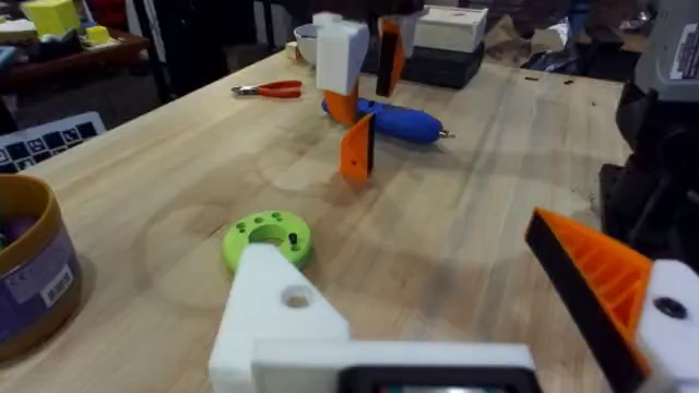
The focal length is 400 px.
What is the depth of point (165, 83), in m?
2.776
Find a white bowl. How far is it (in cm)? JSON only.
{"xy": [304, 33], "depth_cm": 88.0}
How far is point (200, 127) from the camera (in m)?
0.649
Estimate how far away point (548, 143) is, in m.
0.599
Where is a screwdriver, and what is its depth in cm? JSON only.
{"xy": [409, 124], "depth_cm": 57.9}
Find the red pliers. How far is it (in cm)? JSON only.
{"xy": [285, 88], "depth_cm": 77.2}
